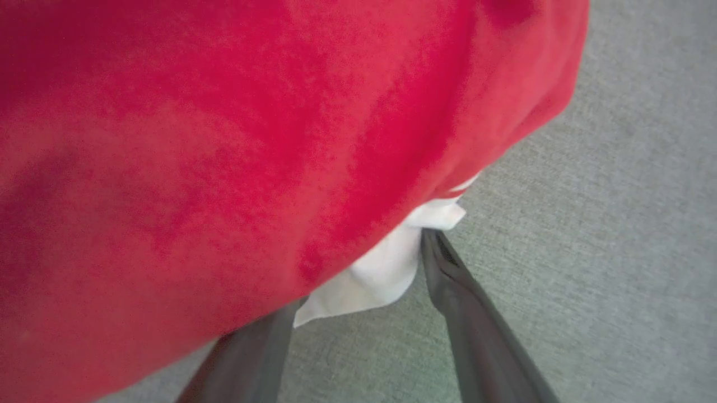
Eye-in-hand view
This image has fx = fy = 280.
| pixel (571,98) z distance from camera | 4.1 inches |
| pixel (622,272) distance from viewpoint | 4.0 inches |
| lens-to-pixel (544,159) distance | 4.0 inches |
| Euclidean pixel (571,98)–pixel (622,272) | 2.7 inches |
